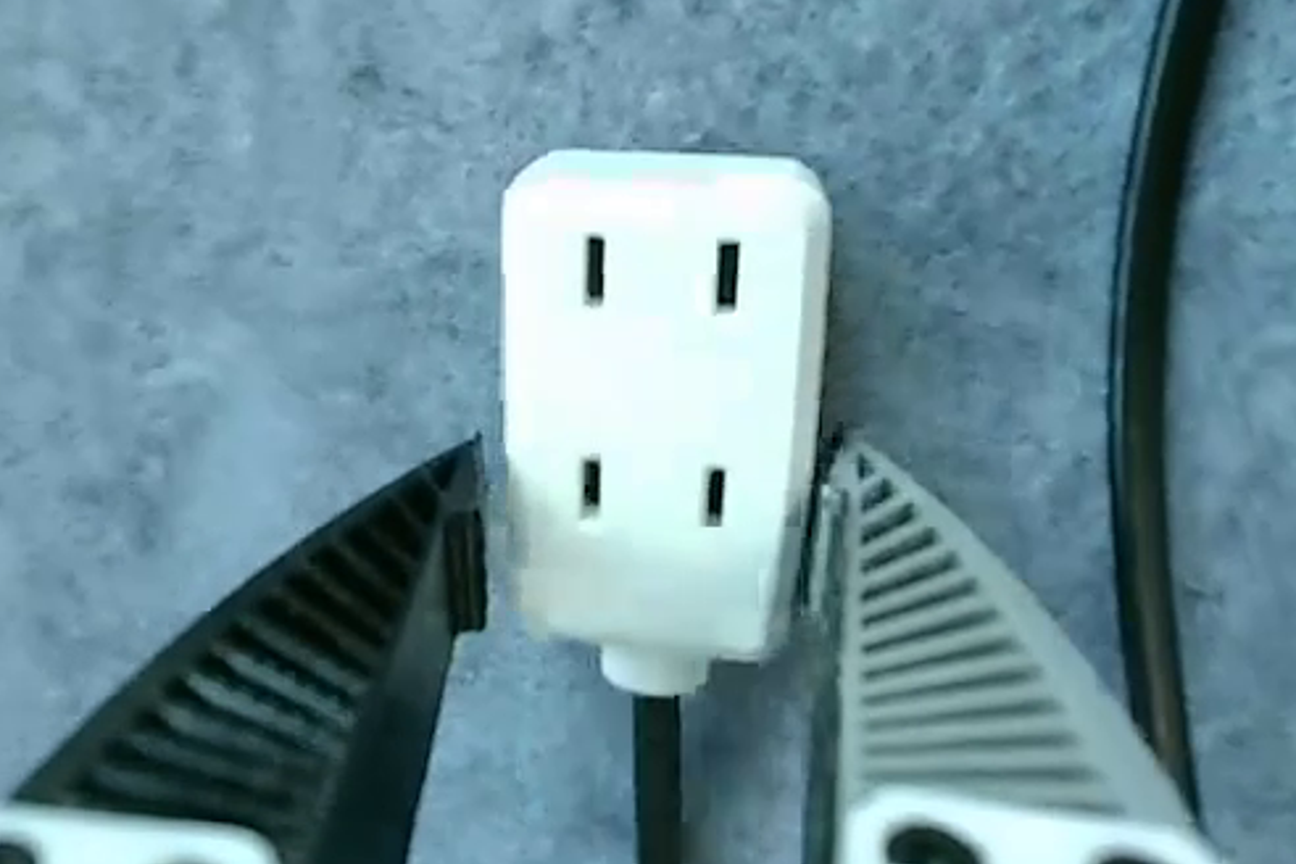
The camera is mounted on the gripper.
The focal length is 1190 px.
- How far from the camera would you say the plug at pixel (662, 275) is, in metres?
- ~0.109 m
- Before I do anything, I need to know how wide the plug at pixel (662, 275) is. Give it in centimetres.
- ~3.0 cm
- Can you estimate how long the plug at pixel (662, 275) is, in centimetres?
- ~5.6 cm
